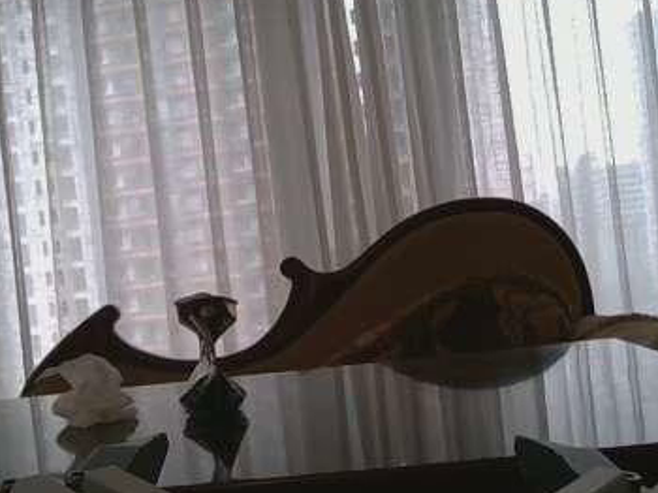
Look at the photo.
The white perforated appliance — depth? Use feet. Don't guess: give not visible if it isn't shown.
not visible
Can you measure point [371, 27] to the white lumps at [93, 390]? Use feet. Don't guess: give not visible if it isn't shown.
roughly 7.6 feet
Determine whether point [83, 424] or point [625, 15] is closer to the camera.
The closer one is point [83, 424].
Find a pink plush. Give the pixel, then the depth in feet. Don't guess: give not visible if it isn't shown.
not visible
